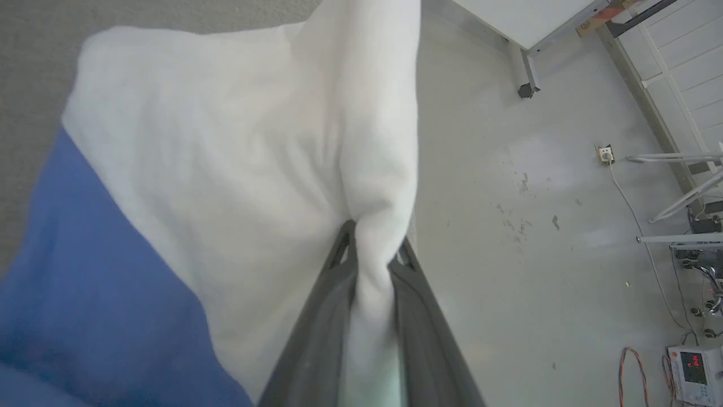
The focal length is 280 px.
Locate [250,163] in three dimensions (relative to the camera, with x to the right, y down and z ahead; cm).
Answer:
(-4.8, -1.7, 12.2)

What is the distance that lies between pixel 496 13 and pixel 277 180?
47.79 inches

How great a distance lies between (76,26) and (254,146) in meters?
0.127

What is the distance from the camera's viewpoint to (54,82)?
127 mm

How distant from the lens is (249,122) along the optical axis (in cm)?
12.6

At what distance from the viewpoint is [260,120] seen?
126 millimetres

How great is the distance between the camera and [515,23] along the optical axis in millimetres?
1031

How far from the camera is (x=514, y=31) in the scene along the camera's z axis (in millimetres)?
1066

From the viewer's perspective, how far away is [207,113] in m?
0.126

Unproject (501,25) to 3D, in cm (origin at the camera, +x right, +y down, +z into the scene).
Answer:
(53.1, -67.4, 103.5)

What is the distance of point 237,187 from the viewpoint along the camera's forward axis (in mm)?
119

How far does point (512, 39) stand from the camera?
1.109m

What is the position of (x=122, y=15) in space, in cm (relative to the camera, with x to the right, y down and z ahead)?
(-13.9, -10.9, 15.4)

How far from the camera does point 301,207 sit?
0.117 metres
